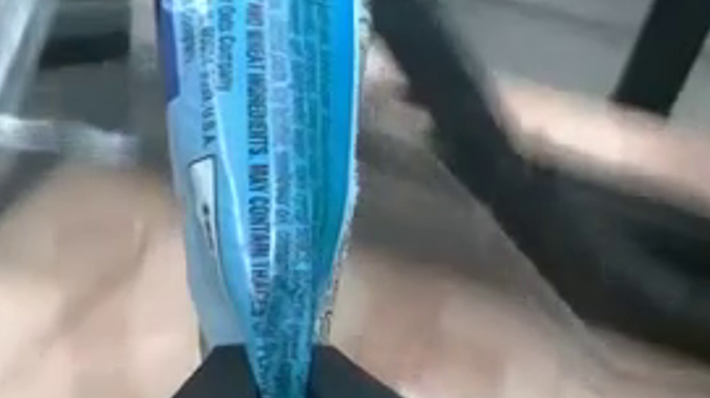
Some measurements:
Q: Point (653,357) is how far from point (189,396)? (Unit: centimeters)
A: 29.8
Q: Point (627,380) is how far from point (250,161)? (Unit: centimeters)
A: 28.0
Q: Point (679,187) is how far from point (213,32)? (Unit: centimeters)
A: 38.0
Q: What's the depth of point (666,352) in this frame? (Unit: centimeters)
A: 35.5
